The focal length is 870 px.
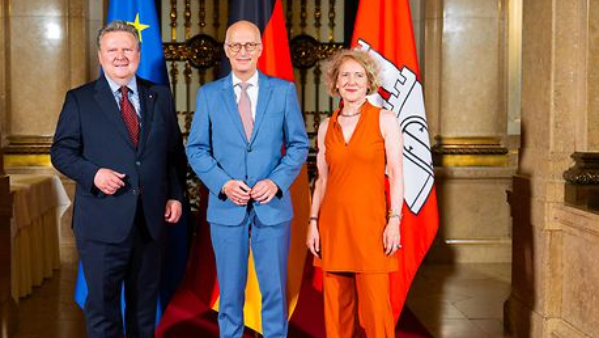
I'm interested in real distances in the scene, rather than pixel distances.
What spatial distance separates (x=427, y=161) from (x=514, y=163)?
14.8 ft

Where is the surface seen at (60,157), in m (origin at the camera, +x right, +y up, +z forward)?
(-1.16, 0.05, 4.20)

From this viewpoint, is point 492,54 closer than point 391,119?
No

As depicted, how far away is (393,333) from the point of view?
4275 millimetres

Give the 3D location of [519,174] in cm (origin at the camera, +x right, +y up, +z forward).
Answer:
(147, -4, 588)

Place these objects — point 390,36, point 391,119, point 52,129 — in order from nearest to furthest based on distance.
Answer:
point 391,119 < point 390,36 < point 52,129

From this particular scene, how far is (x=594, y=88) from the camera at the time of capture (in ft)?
17.4

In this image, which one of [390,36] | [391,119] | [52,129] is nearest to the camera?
[391,119]

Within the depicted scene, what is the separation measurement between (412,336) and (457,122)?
3759mm

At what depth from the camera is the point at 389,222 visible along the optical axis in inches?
165

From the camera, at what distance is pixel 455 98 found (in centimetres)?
926

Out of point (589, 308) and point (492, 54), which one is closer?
point (589, 308)

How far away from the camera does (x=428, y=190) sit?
514 cm

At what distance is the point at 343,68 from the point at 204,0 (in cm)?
615

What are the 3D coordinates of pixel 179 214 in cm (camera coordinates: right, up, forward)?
(-61, -23, 441)

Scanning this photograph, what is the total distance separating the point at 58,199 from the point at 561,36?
5350 millimetres

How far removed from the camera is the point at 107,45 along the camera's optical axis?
4218 millimetres

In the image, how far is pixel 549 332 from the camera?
540 cm

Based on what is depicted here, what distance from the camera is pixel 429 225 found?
17.0ft

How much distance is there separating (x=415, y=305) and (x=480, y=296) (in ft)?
2.41

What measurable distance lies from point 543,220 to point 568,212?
9.1 inches

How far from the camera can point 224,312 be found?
4386 mm

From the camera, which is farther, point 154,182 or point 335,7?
point 335,7
